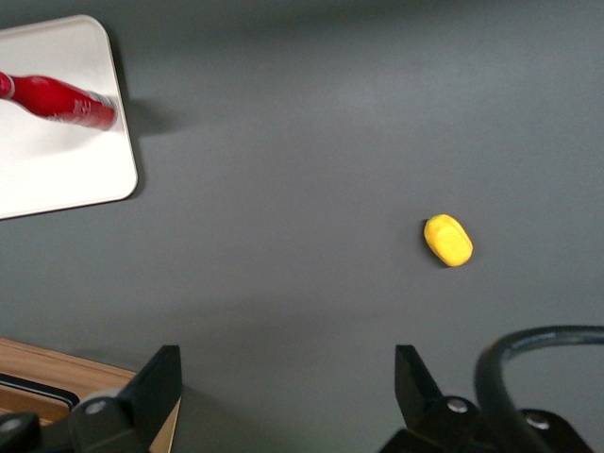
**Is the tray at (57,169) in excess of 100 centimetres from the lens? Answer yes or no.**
No

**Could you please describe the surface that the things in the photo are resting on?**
They are resting on a plain, smooth grey surface.

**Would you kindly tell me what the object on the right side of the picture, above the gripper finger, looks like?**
It is a small, smooth, rounded yellow object.

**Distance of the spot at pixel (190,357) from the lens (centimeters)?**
60

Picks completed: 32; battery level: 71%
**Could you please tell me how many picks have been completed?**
32 picks

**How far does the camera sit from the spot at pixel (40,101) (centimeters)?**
42

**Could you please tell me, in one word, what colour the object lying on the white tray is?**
Red

